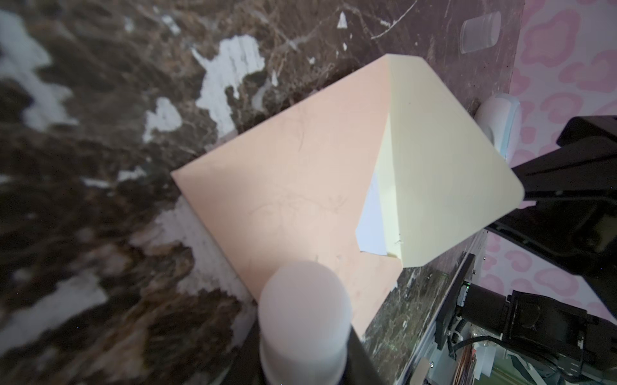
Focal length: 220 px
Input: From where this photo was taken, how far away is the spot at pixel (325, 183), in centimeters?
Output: 10.2 cm
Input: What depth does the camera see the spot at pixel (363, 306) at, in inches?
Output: 6.0 in
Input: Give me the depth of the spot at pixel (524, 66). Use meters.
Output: 0.469 m
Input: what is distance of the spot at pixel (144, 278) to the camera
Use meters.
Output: 0.063 m
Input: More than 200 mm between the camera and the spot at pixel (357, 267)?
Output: No
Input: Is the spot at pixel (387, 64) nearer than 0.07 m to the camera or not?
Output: No
